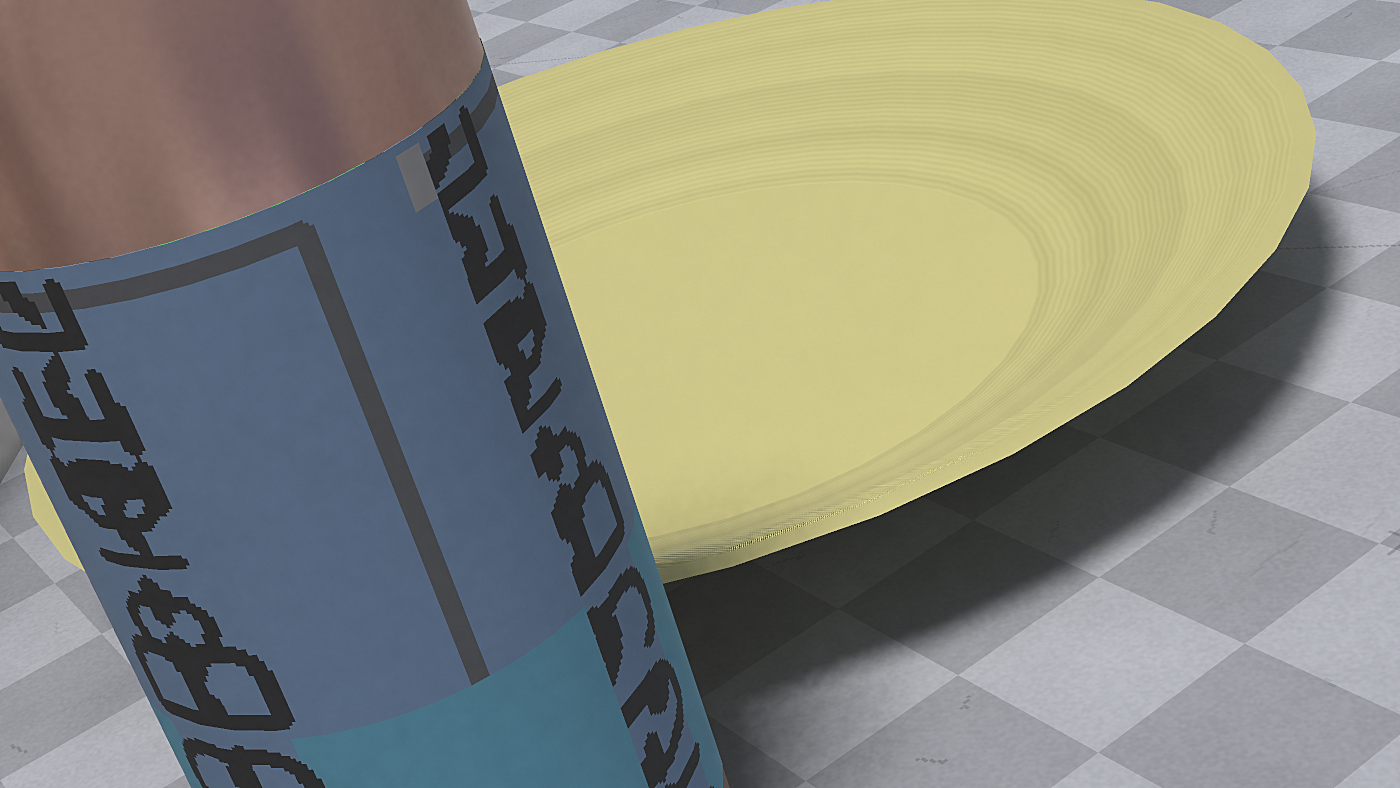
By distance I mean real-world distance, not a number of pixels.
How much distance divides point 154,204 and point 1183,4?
0.297 m

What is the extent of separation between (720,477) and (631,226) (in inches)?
3.92

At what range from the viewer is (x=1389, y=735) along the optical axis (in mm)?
209

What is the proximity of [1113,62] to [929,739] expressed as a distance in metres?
0.153

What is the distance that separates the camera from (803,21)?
0.392 meters

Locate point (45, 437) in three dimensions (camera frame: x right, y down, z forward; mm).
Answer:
(-54, 4, 168)

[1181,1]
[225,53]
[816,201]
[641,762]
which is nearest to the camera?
[225,53]

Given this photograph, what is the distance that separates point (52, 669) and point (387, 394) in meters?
0.154

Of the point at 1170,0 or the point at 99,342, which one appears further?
the point at 1170,0

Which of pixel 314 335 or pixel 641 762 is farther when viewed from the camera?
pixel 641 762

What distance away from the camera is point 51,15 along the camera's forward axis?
0.478ft

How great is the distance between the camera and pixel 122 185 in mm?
151

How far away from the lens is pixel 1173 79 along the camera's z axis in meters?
0.326

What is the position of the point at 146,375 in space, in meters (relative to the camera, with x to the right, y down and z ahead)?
(-0.043, -0.001, 0.158)

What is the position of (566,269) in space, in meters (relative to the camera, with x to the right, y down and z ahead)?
(-0.024, -0.022, 0.363)

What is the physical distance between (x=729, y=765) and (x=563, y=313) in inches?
2.92

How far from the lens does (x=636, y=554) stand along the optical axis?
0.625 ft

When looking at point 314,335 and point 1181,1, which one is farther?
point 1181,1

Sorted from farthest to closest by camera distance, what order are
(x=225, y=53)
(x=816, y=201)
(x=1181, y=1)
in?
(x=1181, y=1) > (x=816, y=201) > (x=225, y=53)

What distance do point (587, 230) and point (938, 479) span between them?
157mm

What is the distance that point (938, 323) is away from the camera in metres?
0.307

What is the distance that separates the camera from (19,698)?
29.1cm

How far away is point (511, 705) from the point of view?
178mm
